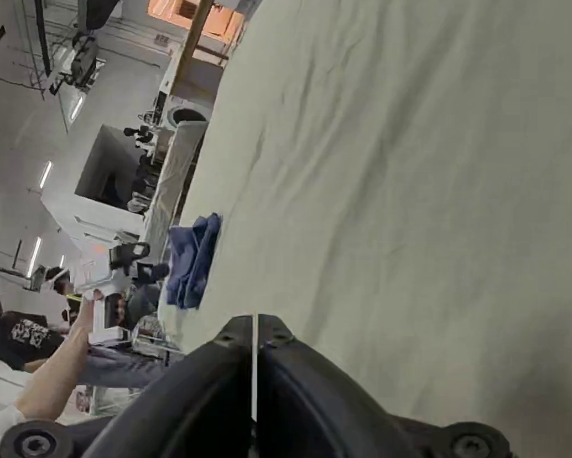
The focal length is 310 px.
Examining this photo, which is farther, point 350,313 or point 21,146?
point 21,146

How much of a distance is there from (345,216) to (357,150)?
0.164ft

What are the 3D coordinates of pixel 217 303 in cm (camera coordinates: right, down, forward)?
(-9.7, 11.0, 44.4)

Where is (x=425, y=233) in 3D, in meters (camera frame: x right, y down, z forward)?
(0.073, 0.004, 0.155)

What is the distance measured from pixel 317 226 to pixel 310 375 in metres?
0.184

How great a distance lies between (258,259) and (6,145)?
828.1 centimetres

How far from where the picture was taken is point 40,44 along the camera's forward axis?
4.154 meters

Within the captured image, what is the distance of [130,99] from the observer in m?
6.535

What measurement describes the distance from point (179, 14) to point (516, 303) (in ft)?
28.017

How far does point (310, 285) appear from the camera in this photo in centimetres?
24.2

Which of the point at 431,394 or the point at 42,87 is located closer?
the point at 431,394

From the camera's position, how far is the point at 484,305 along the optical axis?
0.377 ft

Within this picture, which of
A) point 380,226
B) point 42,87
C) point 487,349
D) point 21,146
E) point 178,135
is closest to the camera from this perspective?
point 487,349

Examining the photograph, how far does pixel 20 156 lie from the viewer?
5.686 meters

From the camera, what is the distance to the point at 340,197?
235 millimetres

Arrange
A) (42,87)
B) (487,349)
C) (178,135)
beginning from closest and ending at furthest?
(487,349) < (178,135) < (42,87)

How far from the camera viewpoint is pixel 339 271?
0.703 ft

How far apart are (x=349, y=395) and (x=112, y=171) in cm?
801.9

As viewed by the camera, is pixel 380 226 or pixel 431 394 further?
pixel 380 226

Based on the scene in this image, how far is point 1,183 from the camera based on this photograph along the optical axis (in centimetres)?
531.7

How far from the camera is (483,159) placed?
12.9cm

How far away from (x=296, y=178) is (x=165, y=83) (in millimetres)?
2811

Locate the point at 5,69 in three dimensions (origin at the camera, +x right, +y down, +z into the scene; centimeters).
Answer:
(-614.3, -330.2, 434.3)
